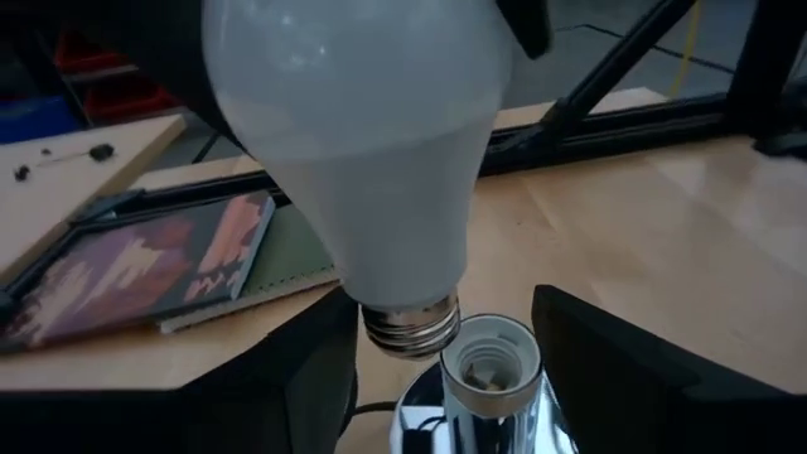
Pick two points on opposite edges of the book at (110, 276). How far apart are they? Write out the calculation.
True size: about 21.6 cm
Edges: (26, 294), (258, 245)
Size in the image = sqrt((258 - 26)^2 + (294 - 245)^2) = 237 px
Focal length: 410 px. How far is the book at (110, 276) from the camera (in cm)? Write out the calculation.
Distance = focal length * true size / size in the image = 410 * 21.6 / 237 = 37.4 cm
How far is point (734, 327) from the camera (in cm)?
25.5
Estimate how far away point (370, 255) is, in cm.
8.5
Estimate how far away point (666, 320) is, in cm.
26.5
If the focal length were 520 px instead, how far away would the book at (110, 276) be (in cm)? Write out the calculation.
Distance = focal length * true size / size in the image = 520 * 21.6 / 237 = 47.4 cm
